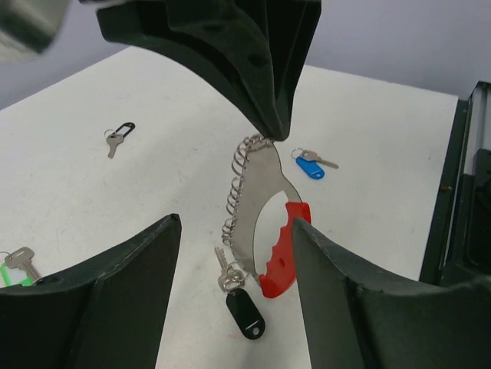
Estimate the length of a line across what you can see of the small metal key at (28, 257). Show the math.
Real size ≈ 2.1 cm
Edge pixels: (21, 269), (32, 251)
Size in pixels = sqrt((32 - 21)^2 + (269 - 251)^2) = 21 px
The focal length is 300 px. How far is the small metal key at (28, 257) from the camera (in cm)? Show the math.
Distance from the camera = focal length * real size / size in pixels = 300 * 2.1 / 21 = 30.0 cm
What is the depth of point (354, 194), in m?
0.366
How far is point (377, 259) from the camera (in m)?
0.305
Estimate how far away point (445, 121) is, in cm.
46.1
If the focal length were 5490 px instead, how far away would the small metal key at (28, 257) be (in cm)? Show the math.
Distance from the camera = focal length * real size / size in pixels = 5490 * 2.1 / 21 = 549.0 cm
